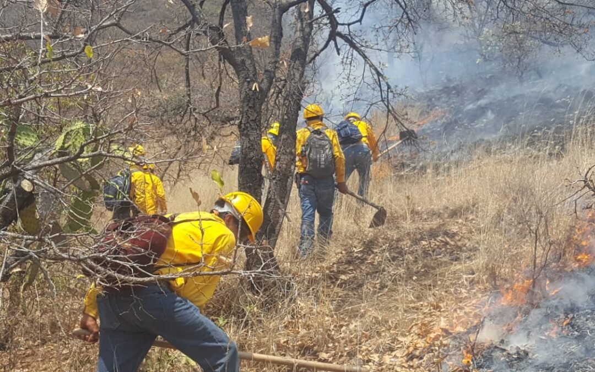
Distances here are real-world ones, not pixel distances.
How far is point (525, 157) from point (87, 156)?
701 centimetres

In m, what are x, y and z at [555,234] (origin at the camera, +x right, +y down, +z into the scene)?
(2.27, 0.43, 5.12)

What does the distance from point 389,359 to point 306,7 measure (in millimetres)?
3429

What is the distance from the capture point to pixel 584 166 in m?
6.86

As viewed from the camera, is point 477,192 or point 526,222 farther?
point 477,192

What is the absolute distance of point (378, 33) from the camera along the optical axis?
727 centimetres

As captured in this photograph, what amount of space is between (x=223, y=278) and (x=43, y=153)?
6.85ft

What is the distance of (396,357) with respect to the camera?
13.6ft

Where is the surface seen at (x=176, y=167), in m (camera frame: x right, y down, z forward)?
(-1.91, -0.29, 9.13)

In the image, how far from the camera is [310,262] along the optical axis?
6.05 meters

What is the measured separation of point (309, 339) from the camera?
14.4 feet

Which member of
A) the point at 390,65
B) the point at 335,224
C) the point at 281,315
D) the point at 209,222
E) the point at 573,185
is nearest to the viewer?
the point at 209,222

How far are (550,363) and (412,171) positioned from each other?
311 inches

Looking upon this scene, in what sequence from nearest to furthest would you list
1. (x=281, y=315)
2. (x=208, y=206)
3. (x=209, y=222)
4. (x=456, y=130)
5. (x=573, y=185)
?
1. (x=209, y=222)
2. (x=281, y=315)
3. (x=573, y=185)
4. (x=208, y=206)
5. (x=456, y=130)

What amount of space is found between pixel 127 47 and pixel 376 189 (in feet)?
16.6

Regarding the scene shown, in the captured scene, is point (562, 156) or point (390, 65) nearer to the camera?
point (562, 156)

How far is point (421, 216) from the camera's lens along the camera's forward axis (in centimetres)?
777

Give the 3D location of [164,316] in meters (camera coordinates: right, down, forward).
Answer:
(-0.70, 0.68, 3.05)

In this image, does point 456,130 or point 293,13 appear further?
point 456,130

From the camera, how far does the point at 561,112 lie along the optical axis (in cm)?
1252

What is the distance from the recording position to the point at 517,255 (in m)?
5.01

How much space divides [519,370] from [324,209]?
12.0 ft

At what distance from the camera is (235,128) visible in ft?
40.5
